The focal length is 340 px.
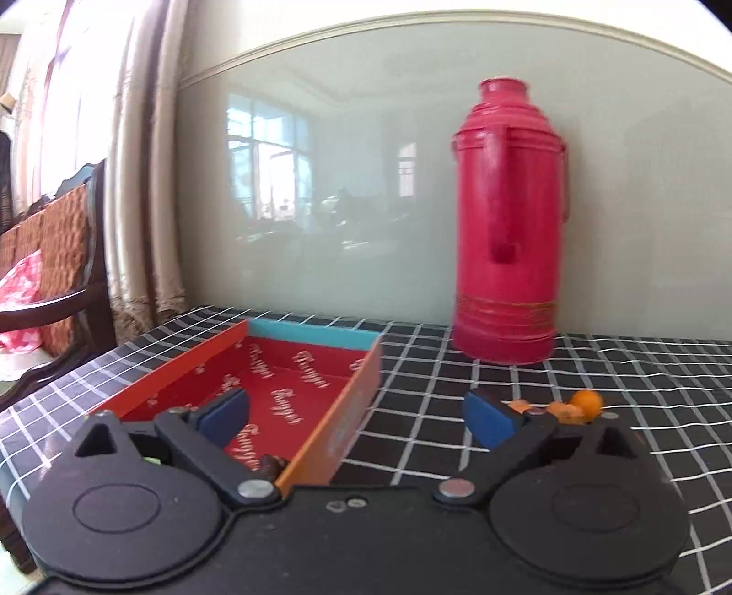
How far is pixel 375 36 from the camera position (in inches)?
18.01

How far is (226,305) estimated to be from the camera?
700mm

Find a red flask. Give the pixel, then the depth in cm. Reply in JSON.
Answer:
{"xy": [507, 219], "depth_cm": 32.8}

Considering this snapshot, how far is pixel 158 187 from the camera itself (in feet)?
1.90

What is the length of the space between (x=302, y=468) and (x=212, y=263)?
62.1 cm

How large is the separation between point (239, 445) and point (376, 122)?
50.9 centimetres

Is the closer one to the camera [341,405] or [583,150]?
[341,405]

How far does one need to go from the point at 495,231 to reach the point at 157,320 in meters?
0.66

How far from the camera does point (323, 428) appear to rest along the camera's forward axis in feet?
0.65

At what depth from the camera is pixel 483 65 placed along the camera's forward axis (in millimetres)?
417

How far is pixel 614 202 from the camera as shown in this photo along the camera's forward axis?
403 millimetres

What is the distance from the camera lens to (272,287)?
650 mm

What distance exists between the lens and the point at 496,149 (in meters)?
0.30

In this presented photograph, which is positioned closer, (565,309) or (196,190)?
(565,309)

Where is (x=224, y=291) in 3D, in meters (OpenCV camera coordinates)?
(-0.286, -0.043, 0.694)

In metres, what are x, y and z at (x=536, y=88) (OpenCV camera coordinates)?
(0.285, -0.353, 0.398)

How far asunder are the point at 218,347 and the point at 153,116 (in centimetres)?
55.7

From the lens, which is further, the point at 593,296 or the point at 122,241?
the point at 122,241

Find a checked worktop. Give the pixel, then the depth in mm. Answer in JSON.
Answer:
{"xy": [458, 366], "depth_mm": 394}
